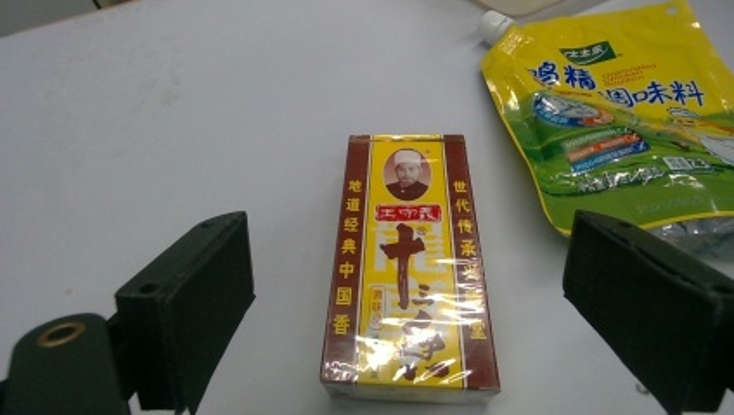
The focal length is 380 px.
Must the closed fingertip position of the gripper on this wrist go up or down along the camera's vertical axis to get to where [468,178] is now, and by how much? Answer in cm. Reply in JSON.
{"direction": "up", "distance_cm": 2.1}

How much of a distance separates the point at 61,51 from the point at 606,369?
429mm

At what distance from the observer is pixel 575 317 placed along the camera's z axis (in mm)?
153

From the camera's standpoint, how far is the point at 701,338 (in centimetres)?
6.1

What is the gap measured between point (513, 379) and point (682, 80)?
21.5 centimetres

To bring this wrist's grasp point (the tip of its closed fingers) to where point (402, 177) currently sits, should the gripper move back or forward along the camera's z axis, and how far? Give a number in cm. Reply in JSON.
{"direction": "forward", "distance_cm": 6.1}

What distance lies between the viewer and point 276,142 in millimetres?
228

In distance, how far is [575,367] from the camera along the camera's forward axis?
14.2cm

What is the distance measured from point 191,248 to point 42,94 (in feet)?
0.970

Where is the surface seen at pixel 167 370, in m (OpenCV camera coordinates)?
(-0.035, 0.028, 0.065)

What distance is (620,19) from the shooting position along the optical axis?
0.265 meters

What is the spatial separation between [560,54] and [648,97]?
61 mm

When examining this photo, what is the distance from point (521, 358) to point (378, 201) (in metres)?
0.085

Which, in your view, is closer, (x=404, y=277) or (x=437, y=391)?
(x=437, y=391)

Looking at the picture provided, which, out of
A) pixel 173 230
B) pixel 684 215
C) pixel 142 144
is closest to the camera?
pixel 684 215

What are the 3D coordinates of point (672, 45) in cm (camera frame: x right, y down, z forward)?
(19.9, -10.6, 24.3)

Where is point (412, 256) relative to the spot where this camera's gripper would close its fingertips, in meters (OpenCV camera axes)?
(0.008, 0.012, 0.035)

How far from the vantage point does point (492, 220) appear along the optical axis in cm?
18.4

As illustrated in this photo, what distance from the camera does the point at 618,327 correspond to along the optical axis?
0.079 m

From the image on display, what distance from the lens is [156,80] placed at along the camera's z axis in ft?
0.906

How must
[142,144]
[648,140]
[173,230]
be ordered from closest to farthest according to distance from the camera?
[648,140]
[173,230]
[142,144]

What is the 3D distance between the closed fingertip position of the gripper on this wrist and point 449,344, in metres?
0.045

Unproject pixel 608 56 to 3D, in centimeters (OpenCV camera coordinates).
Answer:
(16.0, -10.1, 24.7)

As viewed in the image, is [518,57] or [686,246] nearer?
[686,246]

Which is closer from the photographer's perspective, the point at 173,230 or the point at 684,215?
the point at 684,215

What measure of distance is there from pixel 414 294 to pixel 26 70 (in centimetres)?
35.4

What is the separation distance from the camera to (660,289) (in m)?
0.068
